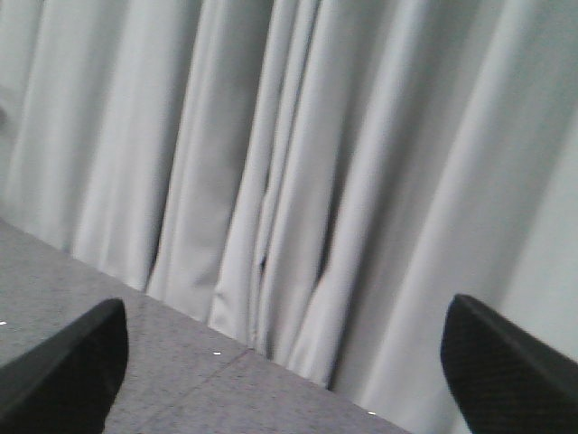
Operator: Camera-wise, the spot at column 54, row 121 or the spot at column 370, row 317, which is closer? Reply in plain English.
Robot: The closer one is the spot at column 370, row 317.
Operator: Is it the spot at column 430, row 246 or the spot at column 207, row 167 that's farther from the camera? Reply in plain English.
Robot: The spot at column 207, row 167 sits farther back.
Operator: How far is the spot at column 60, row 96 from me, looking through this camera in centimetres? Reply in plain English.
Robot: Looks like 74.0 cm.
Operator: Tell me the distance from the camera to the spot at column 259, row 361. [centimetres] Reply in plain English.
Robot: It's 60.0 cm away.
